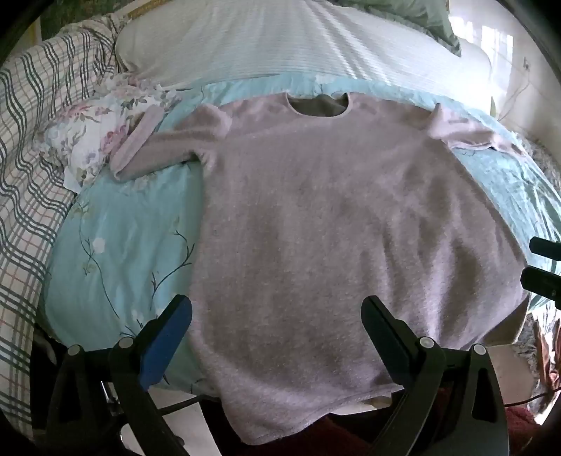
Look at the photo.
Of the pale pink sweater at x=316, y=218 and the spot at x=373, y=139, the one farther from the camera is the spot at x=373, y=139.
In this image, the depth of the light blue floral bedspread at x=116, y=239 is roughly 26.6 centimetres.
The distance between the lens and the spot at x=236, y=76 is 52.6 centimetres.
